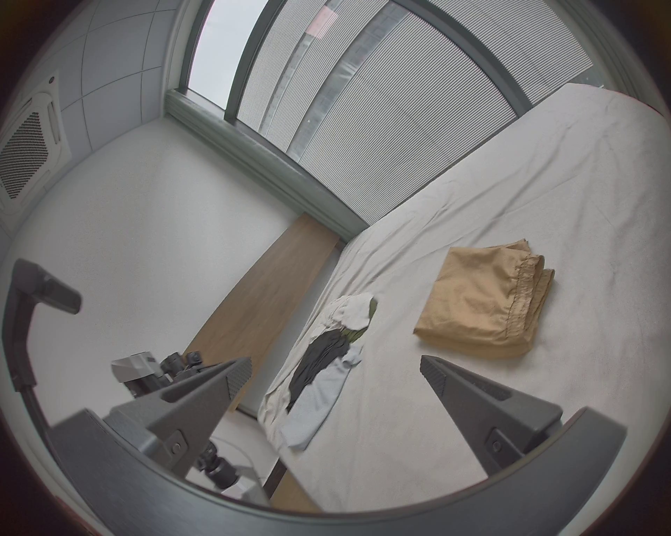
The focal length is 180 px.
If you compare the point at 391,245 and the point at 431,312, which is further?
the point at 391,245

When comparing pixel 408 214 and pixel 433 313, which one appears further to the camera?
pixel 408 214

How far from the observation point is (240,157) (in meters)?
1.264

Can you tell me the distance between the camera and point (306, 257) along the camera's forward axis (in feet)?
4.399

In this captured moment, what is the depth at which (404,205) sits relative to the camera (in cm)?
105.2

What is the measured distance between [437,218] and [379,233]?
0.467 m

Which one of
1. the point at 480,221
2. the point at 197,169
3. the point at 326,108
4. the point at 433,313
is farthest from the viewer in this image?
the point at 197,169

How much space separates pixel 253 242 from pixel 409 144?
4.116 feet

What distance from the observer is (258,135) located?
125.7 cm

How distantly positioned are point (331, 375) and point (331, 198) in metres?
1.234

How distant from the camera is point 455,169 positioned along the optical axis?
774 millimetres

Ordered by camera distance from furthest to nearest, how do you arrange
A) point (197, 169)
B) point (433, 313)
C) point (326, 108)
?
1. point (197, 169)
2. point (326, 108)
3. point (433, 313)

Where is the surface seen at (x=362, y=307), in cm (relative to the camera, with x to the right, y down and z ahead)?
(9.9, 14.0, 64.1)

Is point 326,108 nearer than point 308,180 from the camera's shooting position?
Yes

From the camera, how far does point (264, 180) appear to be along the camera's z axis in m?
1.392

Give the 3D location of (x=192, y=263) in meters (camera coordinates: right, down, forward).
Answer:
(-0.909, -0.035, 0.968)

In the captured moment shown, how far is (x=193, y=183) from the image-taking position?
3.736 ft

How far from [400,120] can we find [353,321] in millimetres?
1170

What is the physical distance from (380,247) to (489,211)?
1.852 feet

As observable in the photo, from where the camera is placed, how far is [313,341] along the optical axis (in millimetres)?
718

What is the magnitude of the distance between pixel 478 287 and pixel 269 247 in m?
1.207

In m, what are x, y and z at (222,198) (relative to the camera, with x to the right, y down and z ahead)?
(-0.893, -0.565, 1.237)

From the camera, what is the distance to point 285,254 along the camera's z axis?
49.90 inches
